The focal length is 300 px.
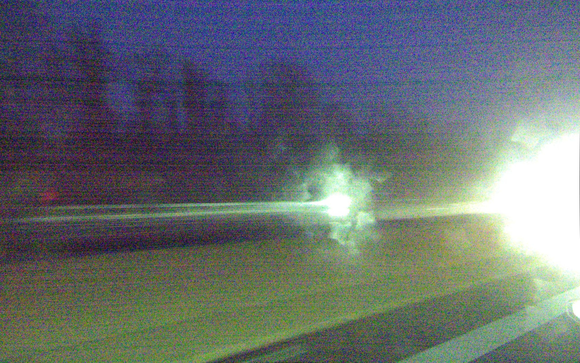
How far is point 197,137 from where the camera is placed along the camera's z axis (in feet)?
131

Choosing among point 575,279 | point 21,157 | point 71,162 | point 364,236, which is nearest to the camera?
point 364,236

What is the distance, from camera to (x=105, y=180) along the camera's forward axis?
34.0 metres

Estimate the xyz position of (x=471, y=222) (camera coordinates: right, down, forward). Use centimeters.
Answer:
(305, 63, 506)

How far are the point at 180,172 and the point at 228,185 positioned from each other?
751 centimetres

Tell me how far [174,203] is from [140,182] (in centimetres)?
817

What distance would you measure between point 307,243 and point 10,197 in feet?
116

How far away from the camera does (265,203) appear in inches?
1501

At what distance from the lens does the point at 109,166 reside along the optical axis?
1399 inches

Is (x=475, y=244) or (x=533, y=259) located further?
(x=533, y=259)

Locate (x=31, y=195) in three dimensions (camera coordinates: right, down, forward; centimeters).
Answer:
(-2469, 110, 2815)

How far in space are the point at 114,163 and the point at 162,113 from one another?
369 inches

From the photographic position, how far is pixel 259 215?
19359 mm

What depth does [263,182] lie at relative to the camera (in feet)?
153

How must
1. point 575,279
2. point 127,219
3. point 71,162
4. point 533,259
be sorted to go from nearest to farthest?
point 575,279
point 533,259
point 127,219
point 71,162

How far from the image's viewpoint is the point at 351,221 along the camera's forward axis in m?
5.81

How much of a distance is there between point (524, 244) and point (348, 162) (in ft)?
182

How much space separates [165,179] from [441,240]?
38.3 metres

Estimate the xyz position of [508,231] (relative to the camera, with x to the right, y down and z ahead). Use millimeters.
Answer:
(4082, 870, 5620)

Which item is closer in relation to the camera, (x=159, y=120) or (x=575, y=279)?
(x=575, y=279)

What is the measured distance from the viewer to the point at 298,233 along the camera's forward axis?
12.8 ft

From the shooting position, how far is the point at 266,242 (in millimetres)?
3077
